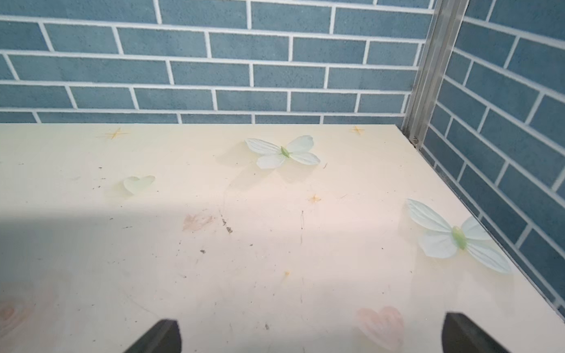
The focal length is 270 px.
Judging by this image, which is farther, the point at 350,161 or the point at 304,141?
the point at 304,141

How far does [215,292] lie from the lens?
0.754 feet

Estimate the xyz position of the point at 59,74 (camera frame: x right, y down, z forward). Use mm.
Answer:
(-330, -143, 435)

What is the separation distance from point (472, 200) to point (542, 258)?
0.380 ft

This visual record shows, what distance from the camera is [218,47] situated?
424 mm

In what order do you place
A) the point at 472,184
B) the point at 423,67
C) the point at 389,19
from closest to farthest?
the point at 472,184
the point at 389,19
the point at 423,67

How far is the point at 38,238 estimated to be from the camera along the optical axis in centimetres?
27.3

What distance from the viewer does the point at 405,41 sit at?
1.436 feet

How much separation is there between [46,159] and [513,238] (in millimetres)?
595

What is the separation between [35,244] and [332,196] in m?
0.29

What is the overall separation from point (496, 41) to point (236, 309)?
1.397 feet

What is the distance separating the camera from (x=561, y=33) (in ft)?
0.83

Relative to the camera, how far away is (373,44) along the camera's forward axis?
17.17 inches

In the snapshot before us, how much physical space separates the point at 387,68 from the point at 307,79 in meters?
0.14

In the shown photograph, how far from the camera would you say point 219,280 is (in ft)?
0.78

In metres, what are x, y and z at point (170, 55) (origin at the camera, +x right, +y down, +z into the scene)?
(-0.167, -0.172, 0.428)

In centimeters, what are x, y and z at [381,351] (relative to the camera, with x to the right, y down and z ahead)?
(7.2, 11.8, 19.5)

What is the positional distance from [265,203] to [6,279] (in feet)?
0.73

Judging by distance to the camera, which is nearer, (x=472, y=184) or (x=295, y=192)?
(x=295, y=192)

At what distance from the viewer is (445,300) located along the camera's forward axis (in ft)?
0.74

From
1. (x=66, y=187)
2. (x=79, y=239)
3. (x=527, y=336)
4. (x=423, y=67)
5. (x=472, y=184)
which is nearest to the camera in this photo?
(x=527, y=336)

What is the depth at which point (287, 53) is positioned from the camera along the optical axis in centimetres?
43.5

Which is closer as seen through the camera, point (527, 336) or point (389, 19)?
point (527, 336)
